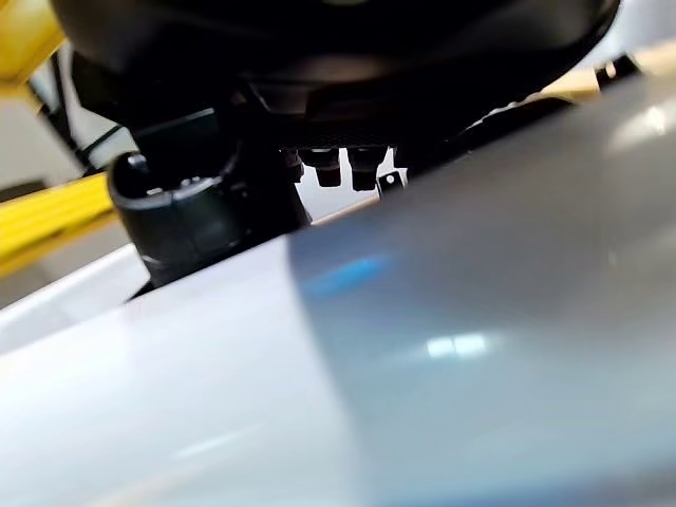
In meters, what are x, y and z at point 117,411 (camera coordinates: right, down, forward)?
(-0.032, 0.022, 0.046)

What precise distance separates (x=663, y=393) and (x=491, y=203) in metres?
0.031

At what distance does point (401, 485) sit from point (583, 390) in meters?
0.025

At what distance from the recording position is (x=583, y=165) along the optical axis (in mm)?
70

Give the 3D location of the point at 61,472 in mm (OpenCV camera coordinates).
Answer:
(-41, 31, 47)

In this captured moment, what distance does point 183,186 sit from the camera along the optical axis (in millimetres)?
55

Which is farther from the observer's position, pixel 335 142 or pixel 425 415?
pixel 335 142

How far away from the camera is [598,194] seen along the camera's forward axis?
5.0 cm

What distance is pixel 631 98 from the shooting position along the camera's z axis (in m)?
0.080

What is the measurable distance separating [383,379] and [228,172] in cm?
4.5

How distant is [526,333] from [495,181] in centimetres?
2.7

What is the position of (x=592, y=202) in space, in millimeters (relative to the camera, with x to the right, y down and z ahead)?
(38, -9, 47)

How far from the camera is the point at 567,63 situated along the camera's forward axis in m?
0.051

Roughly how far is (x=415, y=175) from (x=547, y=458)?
0.187 feet

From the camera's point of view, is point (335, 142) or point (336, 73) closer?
point (336, 73)

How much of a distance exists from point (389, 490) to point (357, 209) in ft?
0.149

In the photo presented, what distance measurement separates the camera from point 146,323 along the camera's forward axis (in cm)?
5.3

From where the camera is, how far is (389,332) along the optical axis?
0.148ft

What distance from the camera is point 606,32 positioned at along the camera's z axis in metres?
0.066

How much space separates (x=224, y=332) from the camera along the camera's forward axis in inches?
1.79
